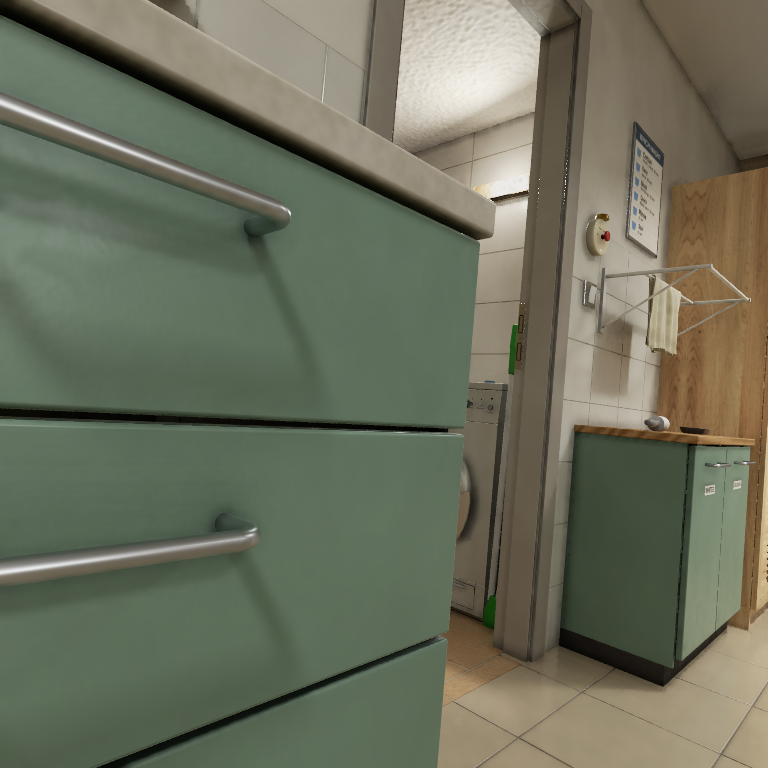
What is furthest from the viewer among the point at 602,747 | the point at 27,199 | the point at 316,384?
the point at 602,747

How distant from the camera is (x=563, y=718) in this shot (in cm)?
135.8

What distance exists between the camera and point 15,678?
0.222m

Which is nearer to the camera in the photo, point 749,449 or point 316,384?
point 316,384

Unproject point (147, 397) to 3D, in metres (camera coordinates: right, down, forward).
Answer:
(-0.110, 0.006, 0.256)

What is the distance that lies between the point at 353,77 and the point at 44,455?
106.1 cm

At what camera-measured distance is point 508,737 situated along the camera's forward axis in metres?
1.258

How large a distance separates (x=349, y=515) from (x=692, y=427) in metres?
2.320

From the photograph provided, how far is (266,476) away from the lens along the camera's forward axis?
0.997ft

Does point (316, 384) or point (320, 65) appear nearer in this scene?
point (316, 384)

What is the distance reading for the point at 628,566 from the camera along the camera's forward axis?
1660mm

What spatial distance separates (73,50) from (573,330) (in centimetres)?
172.8

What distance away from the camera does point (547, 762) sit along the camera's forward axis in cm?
118.0

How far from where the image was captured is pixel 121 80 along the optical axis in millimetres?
242

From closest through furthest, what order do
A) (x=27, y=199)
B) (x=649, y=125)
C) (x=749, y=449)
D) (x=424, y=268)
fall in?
(x=27, y=199) < (x=424, y=268) < (x=749, y=449) < (x=649, y=125)

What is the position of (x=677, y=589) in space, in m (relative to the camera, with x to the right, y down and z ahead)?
(0.837, 0.586, 1.562)

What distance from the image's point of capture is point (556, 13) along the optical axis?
5.523 feet

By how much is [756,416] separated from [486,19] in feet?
5.963

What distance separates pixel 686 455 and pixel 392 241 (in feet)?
4.973

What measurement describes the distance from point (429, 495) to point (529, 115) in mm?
2687

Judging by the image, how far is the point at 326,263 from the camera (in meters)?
0.328

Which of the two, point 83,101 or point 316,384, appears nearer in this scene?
point 83,101

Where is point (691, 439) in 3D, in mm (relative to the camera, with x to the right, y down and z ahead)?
(877, 158, 1561)
